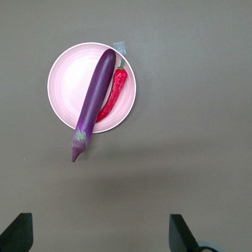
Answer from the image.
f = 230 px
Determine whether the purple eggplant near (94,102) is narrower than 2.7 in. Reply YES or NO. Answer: YES.
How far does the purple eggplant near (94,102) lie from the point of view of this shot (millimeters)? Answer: Approx. 496 mm.
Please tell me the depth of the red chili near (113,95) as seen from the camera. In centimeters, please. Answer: Approx. 51.2 cm.
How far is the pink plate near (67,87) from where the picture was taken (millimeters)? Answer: Approx. 526 mm.
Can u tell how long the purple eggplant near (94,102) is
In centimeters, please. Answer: Approx. 25.6 cm.
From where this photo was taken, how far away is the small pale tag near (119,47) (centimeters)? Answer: Approx. 51.2 cm.
